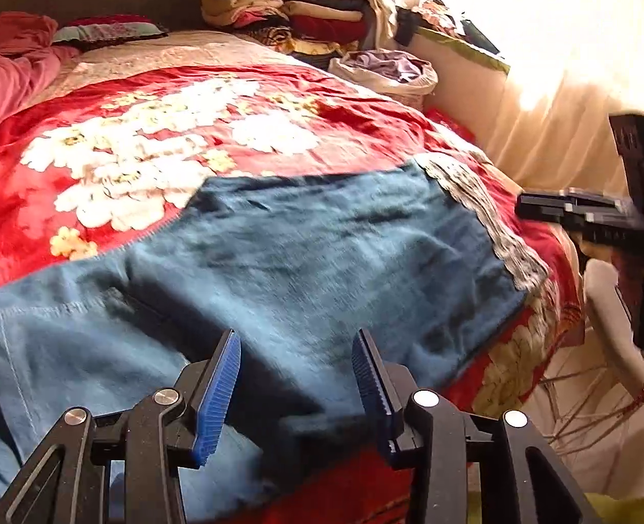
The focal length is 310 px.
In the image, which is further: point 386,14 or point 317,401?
point 386,14

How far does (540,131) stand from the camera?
3.713 feet

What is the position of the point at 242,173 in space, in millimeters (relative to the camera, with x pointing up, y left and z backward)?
(87, 77, -294)

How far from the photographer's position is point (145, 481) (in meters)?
0.04

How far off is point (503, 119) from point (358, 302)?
5.178ft

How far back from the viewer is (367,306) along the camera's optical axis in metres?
0.21

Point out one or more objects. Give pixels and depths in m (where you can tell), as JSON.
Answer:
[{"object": "red floral bedspread", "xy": [193, 142], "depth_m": 0.316}, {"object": "curtain", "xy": [575, 65]}, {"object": "lace hem", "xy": [489, 213]}]

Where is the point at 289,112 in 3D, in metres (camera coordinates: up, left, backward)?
(0.226, 0.045, -0.436)

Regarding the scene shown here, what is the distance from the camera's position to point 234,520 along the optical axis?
0.11 meters

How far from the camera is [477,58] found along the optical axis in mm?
1309

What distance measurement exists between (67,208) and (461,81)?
6.150ft

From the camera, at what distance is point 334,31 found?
1496mm

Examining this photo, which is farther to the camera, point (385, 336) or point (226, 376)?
point (385, 336)

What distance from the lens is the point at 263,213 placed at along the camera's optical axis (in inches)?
9.51

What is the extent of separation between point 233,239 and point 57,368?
0.474ft

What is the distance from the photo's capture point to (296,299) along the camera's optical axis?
19.9 cm

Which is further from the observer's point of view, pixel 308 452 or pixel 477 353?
pixel 477 353

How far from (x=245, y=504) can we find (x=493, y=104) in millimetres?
1817
